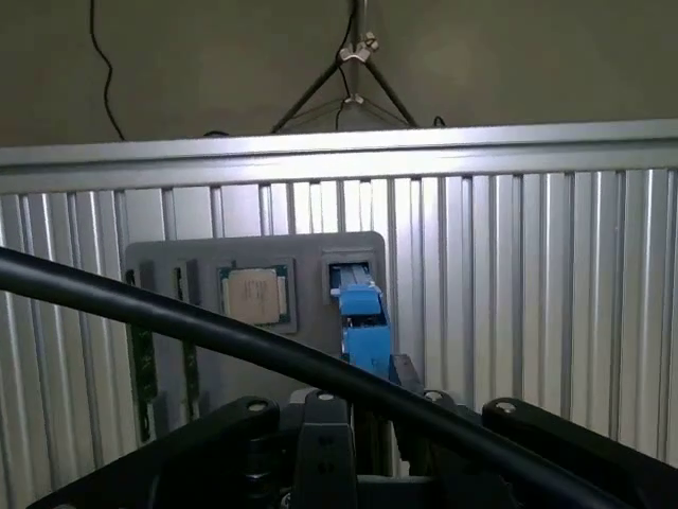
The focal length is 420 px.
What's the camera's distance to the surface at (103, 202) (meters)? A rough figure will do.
0.33 meters
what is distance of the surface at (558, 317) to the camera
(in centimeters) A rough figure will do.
34 centimeters
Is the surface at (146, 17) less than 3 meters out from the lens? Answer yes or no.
Yes
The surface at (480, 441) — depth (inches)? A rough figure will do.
3 inches
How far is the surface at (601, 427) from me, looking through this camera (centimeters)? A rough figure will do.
34 centimeters
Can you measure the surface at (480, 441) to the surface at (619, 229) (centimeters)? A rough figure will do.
32 centimeters
